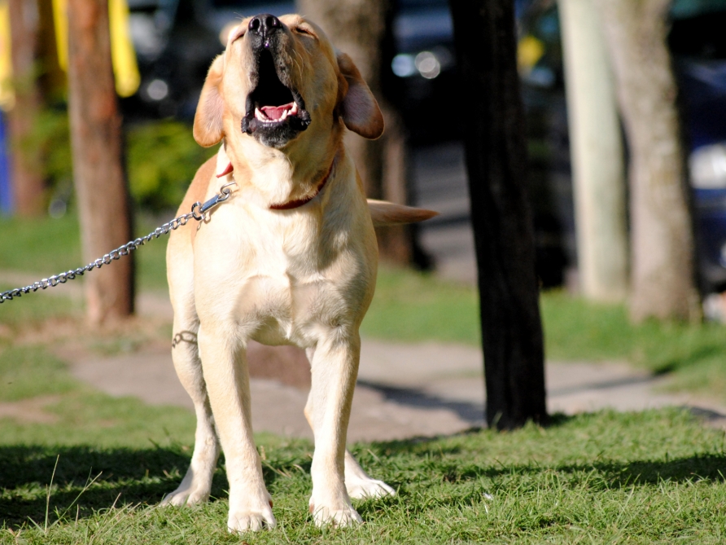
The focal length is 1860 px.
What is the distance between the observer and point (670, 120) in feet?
45.1

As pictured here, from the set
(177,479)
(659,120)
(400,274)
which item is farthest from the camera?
(400,274)

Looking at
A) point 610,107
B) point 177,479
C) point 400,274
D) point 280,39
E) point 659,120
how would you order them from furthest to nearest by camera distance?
point 400,274 > point 610,107 > point 659,120 > point 177,479 > point 280,39

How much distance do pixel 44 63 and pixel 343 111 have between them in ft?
58.7

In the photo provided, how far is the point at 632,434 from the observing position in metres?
8.64

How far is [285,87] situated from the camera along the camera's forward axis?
21.1 ft

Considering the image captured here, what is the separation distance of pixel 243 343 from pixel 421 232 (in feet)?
58.9

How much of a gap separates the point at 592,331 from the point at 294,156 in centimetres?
863

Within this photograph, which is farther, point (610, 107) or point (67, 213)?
point (67, 213)

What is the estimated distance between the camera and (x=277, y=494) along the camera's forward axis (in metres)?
7.04

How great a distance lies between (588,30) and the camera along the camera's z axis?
16476mm

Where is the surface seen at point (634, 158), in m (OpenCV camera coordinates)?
(2.09, -0.88, 14.33)

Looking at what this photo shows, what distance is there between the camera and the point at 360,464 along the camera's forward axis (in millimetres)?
7559

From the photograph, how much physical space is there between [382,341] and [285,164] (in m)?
9.73

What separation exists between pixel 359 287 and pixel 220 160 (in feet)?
2.88

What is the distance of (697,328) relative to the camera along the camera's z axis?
13872mm

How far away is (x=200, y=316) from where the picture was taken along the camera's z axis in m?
6.37

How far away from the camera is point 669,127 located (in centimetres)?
1374

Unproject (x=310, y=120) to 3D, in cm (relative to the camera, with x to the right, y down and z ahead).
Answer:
(-17, -50, 613)

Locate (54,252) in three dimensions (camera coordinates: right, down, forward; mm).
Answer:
(-3555, -235, 21469)

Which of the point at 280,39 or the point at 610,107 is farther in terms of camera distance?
the point at 610,107

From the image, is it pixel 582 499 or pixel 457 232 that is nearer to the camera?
pixel 582 499

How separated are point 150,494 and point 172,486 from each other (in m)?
0.16
